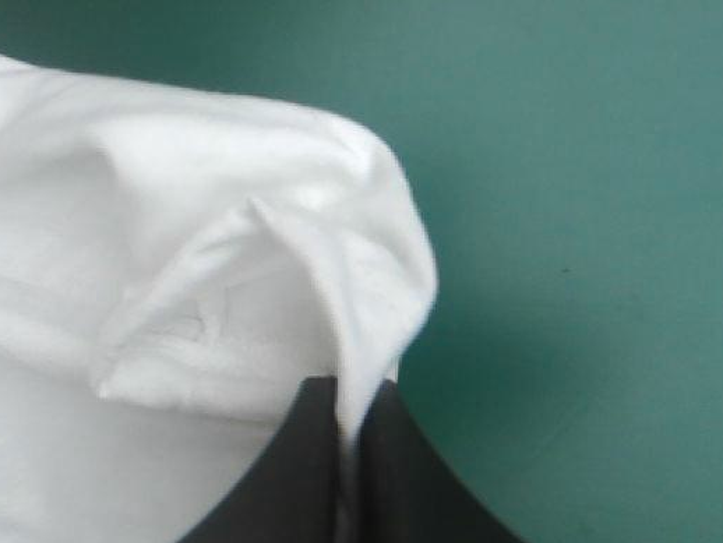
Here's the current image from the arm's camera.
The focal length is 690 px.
What distance separates the spot at 564,154 from the camera?
Maybe 15.4 cm.
Is the spot at 364,60 more than 8 cm from where the picture was taken? Yes or no?
Yes.
What's the straight distance from the spot at 564,154 over to the spot at 364,60?
It's about 4.9 cm.
i need the depth for the spot at 27,432
The depth is 15.2 cm.
From where this photo was taken, how far away is the spot at 24,373?
Roughly 15.0 cm.
How far away does the spot at 77,197 sit from the point where this was shot?
14.3 cm.
